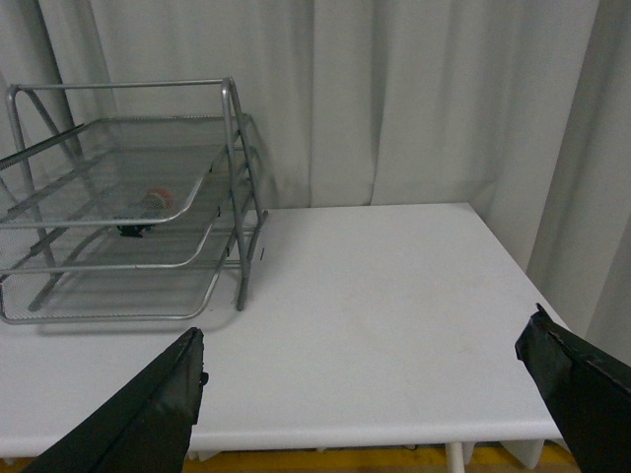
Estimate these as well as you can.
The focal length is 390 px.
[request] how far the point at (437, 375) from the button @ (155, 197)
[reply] 37.0 centimetres
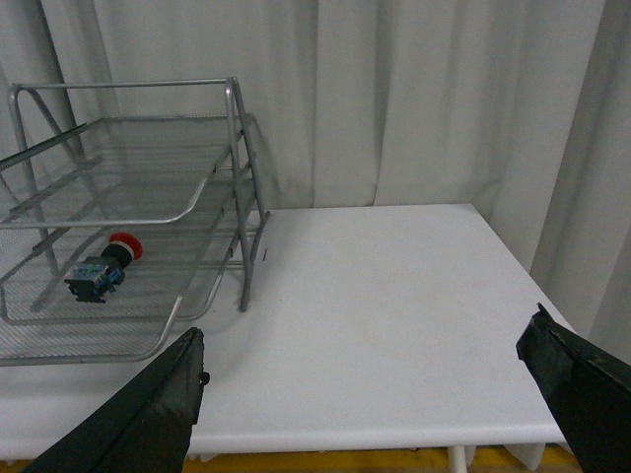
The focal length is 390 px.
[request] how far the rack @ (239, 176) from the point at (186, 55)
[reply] 23.1 centimetres
